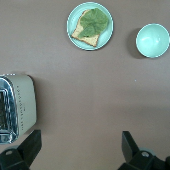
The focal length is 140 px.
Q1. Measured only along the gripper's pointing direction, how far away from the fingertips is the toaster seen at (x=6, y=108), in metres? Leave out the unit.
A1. 0.316

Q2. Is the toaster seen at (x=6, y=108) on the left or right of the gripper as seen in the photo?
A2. left

